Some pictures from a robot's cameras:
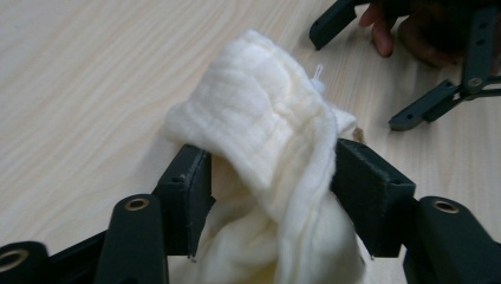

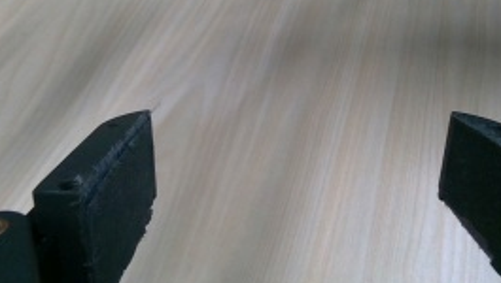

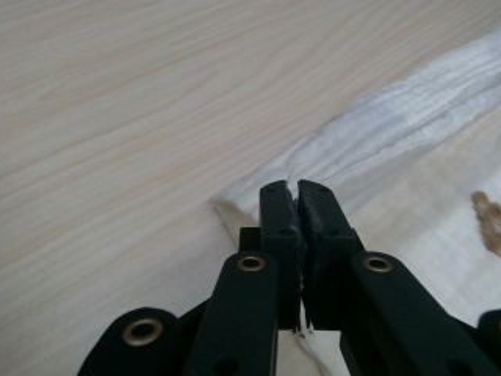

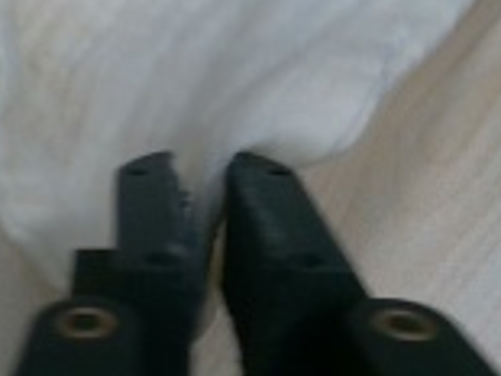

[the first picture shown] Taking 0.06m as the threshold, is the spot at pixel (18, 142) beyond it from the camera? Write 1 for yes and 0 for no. 1
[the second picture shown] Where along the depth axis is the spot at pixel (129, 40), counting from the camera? 0.316m.
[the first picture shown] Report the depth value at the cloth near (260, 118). 0.097m.
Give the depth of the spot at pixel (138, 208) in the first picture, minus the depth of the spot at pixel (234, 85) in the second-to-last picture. -0.176m.
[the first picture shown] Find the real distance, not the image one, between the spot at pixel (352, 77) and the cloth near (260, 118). 0.143m.
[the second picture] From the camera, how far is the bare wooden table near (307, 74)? 0.296m.
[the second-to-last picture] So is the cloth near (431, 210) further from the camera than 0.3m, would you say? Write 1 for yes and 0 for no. 0
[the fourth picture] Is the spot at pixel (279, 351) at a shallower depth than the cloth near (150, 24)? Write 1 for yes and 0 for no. 1
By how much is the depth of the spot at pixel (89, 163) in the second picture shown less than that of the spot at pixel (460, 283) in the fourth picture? 0.086m.
